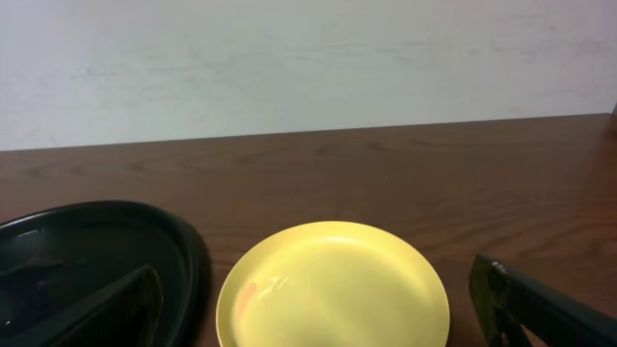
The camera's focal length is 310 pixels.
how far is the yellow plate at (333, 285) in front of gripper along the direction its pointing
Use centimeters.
The yellow plate at (333, 285): 15.1 cm.
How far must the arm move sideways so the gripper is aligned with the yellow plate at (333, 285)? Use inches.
About 1.0 in to the right.
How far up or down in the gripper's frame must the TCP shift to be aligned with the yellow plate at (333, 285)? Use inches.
Move 5.8 in down.
